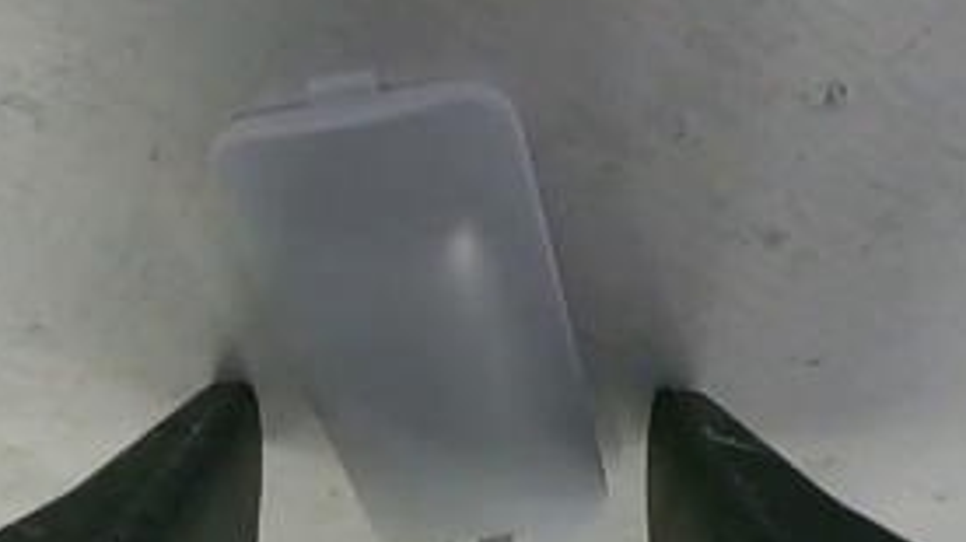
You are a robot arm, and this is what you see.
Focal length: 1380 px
What's the grasp width for the thin white plastic cover at x=393, y=218? A rough figure will do. -> 28 mm
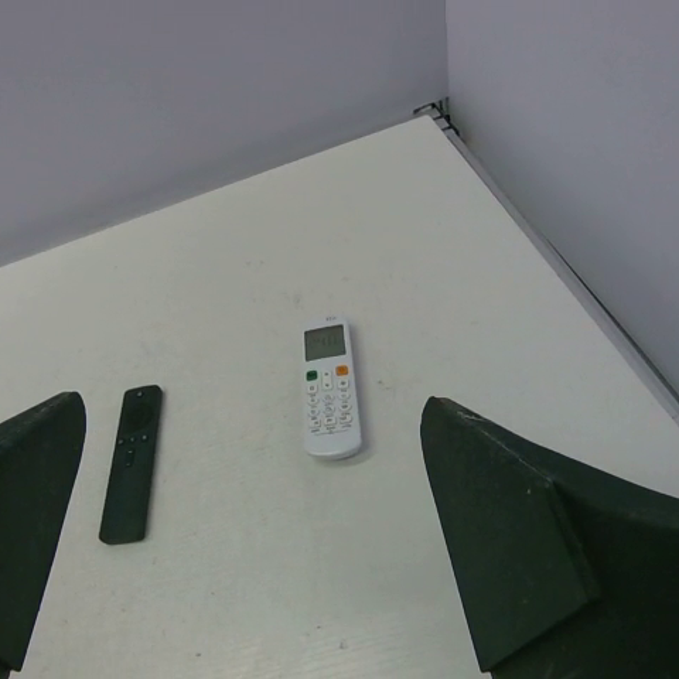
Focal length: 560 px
What's the grasp width for the white remote control at x=328, y=375? A rough figure will do. -> 44 mm
